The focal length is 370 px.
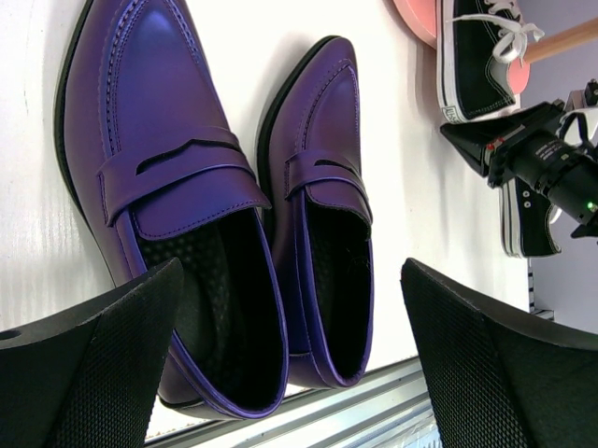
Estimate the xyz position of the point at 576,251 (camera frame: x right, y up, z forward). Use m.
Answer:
(0.544, -0.050, 0.712)

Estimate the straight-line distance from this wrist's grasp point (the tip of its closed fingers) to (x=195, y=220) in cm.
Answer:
6.7

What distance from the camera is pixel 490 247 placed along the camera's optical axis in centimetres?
58.8

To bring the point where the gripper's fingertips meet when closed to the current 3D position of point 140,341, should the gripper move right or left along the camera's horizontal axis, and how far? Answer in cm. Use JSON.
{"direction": "left", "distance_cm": 4.5}

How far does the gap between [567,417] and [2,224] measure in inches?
10.53

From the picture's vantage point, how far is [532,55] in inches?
25.02

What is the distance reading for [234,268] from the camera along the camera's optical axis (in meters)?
0.256

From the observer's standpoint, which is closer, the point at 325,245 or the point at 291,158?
the point at 291,158

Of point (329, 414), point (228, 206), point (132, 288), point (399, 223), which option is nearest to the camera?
point (132, 288)

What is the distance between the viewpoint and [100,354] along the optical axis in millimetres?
88

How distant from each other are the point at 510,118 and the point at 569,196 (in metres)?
0.117

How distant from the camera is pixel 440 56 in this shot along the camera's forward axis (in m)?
0.453

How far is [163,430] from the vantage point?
26.4cm

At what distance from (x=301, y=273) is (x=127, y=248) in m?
0.106

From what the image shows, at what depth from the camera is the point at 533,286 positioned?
0.745m

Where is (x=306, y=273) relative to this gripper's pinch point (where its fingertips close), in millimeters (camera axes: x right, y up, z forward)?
(8, -13, 91)

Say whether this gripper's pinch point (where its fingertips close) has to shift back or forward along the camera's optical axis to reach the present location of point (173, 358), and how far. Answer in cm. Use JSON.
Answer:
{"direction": "forward", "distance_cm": 3.9}

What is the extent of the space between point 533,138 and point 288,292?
0.347 metres

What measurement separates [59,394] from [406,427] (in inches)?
17.76

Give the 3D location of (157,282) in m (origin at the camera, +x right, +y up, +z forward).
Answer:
(-0.048, -0.019, 0.123)

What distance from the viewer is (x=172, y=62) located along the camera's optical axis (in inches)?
8.76

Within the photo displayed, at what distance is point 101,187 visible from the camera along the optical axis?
20.1cm

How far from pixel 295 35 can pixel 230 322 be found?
277 mm

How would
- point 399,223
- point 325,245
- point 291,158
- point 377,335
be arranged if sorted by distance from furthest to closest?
point 399,223 > point 377,335 > point 325,245 > point 291,158

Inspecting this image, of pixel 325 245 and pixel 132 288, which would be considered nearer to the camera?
pixel 132 288

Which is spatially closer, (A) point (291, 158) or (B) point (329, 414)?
(A) point (291, 158)

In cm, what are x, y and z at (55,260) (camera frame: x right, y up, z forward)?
(-15.2, -2.2, 22.6)
